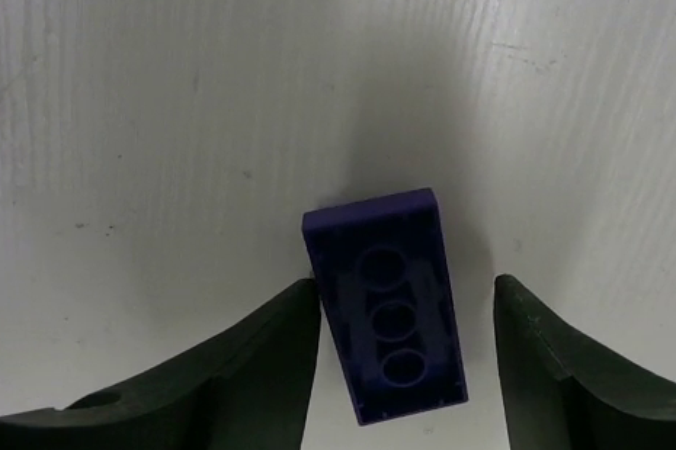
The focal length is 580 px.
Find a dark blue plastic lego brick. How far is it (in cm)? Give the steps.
Pixel: (375, 250)
Endpoints: (329, 319), (451, 295)
Size in pixels = sqrt((451 - 329)**2 + (319 - 295)**2) = 124 px
Real size ~ 3.1 cm
Distance from the camera = focal length * real size / size in pixels = 580 * 3.1 / 124 = 14.5 cm
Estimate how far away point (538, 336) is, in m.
0.104
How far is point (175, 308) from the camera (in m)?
0.153
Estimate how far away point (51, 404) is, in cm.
16.0
